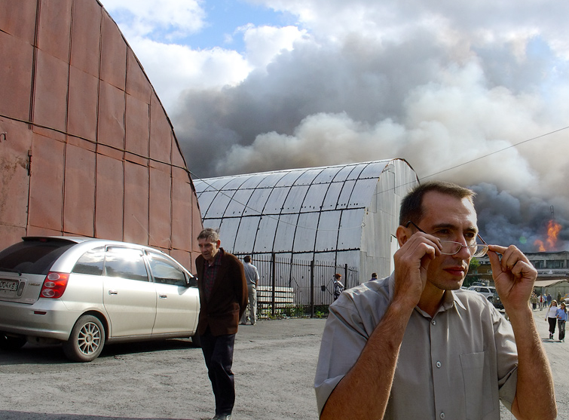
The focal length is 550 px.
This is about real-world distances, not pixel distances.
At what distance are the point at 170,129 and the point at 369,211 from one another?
13.9m

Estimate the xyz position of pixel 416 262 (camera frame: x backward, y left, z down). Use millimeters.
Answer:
(-1847, -446, 176)

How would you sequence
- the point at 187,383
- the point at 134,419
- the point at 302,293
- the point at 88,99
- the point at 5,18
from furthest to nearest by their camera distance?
the point at 302,293
the point at 88,99
the point at 5,18
the point at 187,383
the point at 134,419

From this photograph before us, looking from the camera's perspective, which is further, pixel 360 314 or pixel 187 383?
pixel 187 383

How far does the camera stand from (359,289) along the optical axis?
1.99 m

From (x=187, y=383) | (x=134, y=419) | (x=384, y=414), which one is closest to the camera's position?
(x=384, y=414)

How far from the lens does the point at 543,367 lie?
6.62 feet

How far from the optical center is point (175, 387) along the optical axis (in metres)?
6.37

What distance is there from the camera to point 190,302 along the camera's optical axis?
949cm

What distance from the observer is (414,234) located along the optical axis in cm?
198

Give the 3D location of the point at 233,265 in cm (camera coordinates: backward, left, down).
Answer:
(-557, 52, 56)

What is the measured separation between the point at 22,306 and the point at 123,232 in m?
6.34

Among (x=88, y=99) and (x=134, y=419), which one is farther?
(x=88, y=99)

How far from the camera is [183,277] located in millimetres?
9502

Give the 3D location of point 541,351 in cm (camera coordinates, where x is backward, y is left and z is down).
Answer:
(-204, -96, 53)

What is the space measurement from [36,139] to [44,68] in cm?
155

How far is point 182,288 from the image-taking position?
935 cm

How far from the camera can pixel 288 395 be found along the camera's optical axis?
20.9 feet

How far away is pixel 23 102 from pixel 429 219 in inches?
432

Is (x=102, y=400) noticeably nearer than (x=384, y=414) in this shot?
No

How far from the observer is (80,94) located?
41.6 feet

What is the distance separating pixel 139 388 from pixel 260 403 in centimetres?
139

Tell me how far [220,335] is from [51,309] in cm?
322
